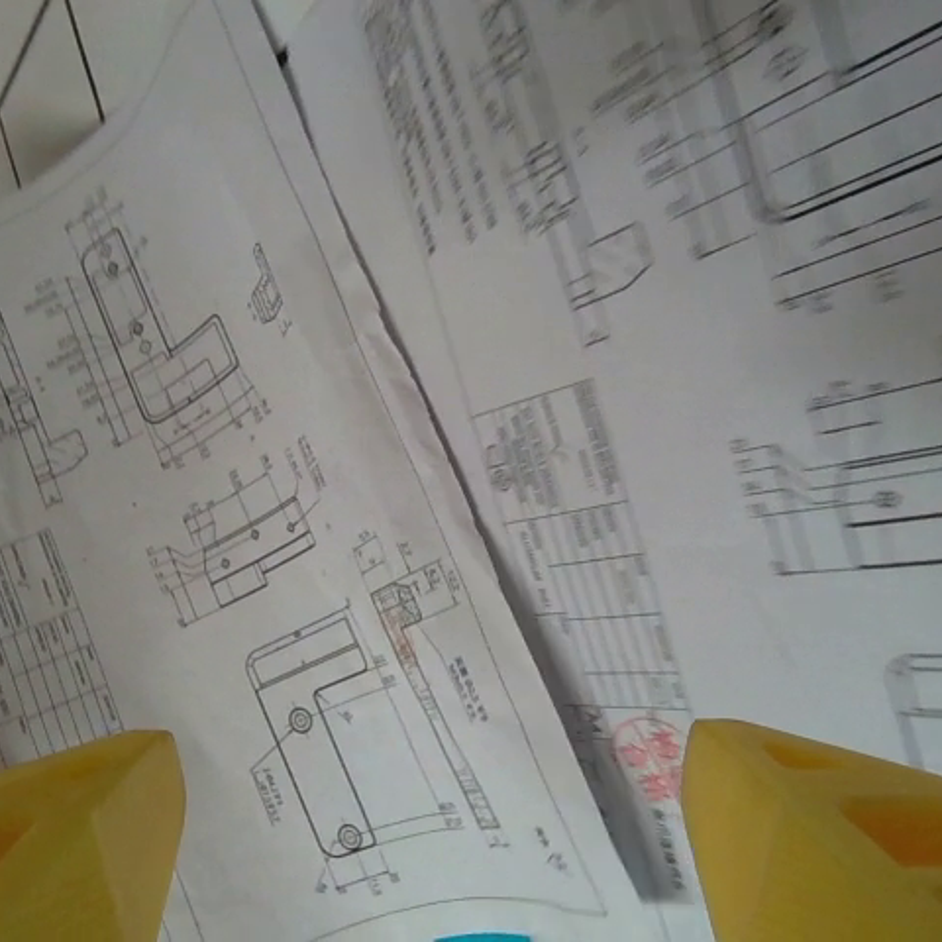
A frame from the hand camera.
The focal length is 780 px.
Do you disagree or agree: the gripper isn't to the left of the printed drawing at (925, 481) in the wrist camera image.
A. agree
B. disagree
B. disagree

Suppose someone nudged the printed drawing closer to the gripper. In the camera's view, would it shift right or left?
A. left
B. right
A. left

